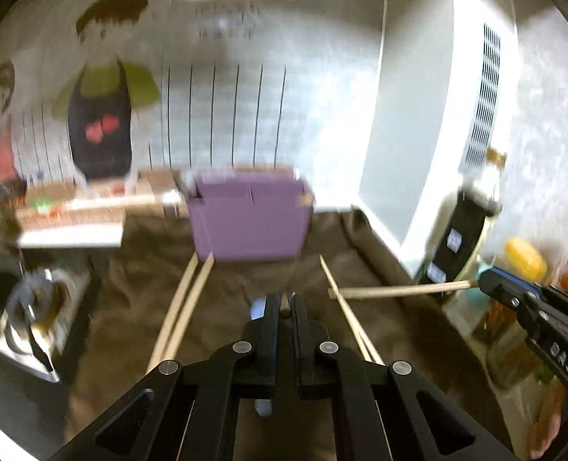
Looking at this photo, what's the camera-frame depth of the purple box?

It's about 349 mm away.

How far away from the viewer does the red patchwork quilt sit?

This photo doesn't show any red patchwork quilt.

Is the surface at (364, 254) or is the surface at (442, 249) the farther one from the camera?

Farther: the surface at (364, 254)

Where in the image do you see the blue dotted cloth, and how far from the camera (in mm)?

The camera can't see the blue dotted cloth from here.

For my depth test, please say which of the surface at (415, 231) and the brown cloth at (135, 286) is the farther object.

I think the surface at (415, 231).

